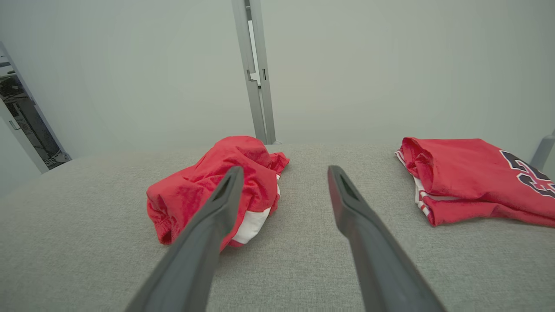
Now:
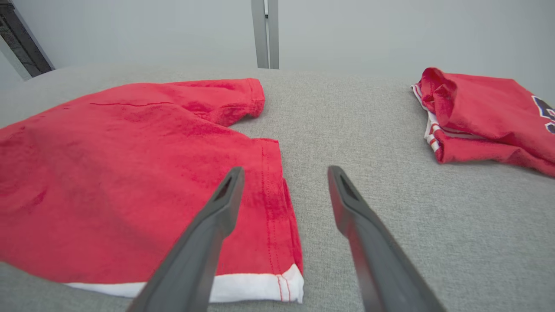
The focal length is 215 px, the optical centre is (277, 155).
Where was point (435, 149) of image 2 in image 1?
[426, 214]
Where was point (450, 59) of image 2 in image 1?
[424, 115]
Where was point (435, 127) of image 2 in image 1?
[422, 193]
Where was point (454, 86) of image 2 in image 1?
[430, 156]
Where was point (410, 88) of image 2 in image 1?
[394, 154]
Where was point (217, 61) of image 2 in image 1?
[219, 136]
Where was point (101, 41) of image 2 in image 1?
[113, 127]
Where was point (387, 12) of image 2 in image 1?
[362, 86]
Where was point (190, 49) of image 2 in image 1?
[195, 128]
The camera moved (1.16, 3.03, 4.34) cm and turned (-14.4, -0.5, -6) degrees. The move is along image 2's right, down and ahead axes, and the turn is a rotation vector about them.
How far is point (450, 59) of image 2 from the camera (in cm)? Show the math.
Same point in image 1: (424, 115)
Lens distortion: too large to triangulate
Depth by eye ≈ 59.8 cm
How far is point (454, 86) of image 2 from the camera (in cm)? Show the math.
Same point in image 1: (430, 156)
Lens distortion: small
Without the rotation = (430, 156) rotated by (14.4, 0.5, 6) degrees = (438, 118)
Disparity in y = 118 - 86 = 32 px
Pixels from centre = 118 - 155 = -37 px
Depth = (focal length * move down - pixels from centre * move ahead) / disparity = (215 * 3.03 - (-37) * 4.34) / 32 = (651.45 - (-160.58)) / 32 = 812.03 / 32 = 25.4 cm
